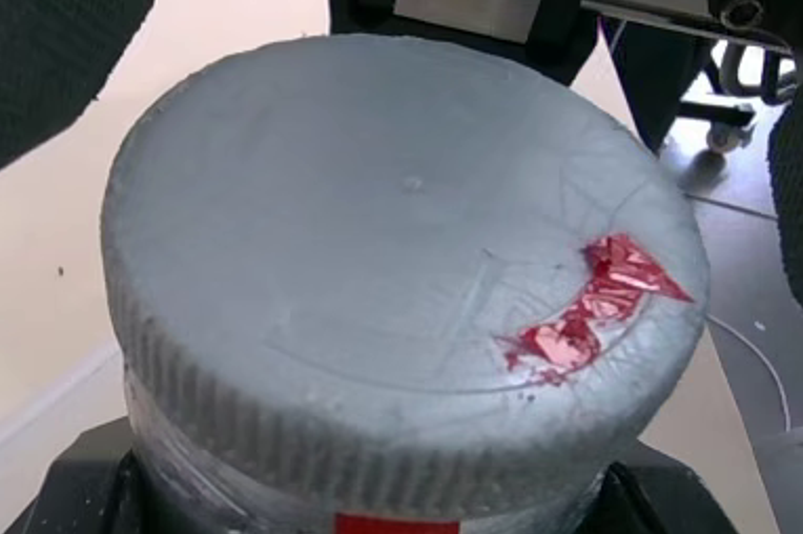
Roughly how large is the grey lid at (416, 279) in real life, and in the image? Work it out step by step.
Physical size ≈ 4.6 cm
Edge pixels: (104, 254), (703, 302)
Apparent size = √((703 - 104)² + (302 - 254)²) = 601 px
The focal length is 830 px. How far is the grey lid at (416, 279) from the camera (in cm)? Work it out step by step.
Depth = focal length × physical size / apparent size = 830 × 4.6 / 601 = 6.4 cm
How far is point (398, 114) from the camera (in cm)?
7.0
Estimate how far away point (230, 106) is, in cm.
7.0
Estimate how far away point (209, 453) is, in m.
0.061
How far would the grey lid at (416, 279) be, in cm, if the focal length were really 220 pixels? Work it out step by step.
Depth = focal length × physical size / apparent size = 220 × 4.6 / 601 = 1.7 cm
